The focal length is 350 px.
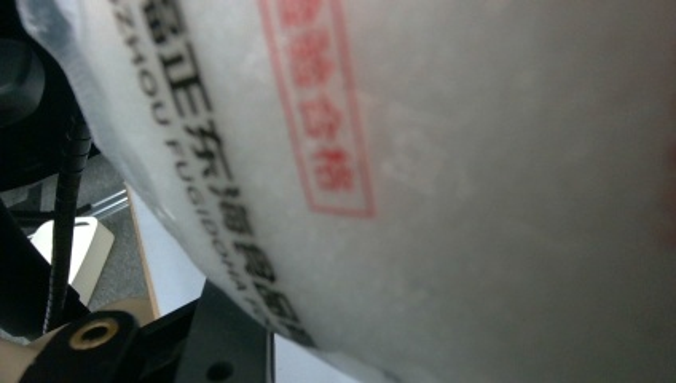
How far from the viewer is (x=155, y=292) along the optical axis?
198 mm

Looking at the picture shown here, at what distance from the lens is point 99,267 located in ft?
3.416

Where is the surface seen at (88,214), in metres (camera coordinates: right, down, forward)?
(-0.800, 0.076, 1.105)

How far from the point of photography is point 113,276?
1.060 metres

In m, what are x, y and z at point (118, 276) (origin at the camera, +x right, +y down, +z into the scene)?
(-0.672, 0.264, 1.059)

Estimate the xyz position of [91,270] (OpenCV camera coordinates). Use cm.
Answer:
(-71.8, 23.2, 100.5)

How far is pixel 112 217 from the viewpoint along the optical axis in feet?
3.851

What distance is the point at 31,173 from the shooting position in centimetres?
110.8

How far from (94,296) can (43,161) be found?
0.459 m

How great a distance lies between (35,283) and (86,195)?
42.21 inches

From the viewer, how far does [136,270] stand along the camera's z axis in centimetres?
106.7

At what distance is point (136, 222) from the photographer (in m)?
0.232

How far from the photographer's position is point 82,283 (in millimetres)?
969

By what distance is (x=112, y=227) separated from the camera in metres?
1.150
